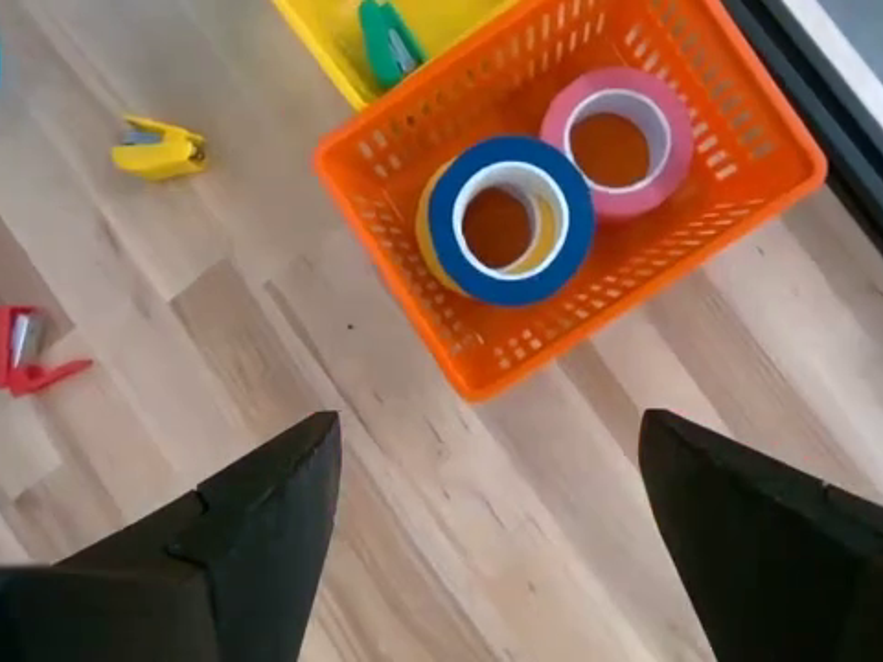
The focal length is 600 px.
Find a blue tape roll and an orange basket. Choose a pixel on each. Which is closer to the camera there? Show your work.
Blue tape roll: at (519, 162), depth ≈ 21.8 cm
Orange basket: at (479, 94), depth ≈ 24.6 cm
Depths: 21.8 < 24.6
Closer: blue tape roll
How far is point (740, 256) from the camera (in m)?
0.264
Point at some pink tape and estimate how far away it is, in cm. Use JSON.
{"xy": [619, 91], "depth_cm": 23.8}
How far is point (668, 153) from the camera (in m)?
0.238
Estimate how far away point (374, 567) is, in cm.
28.0
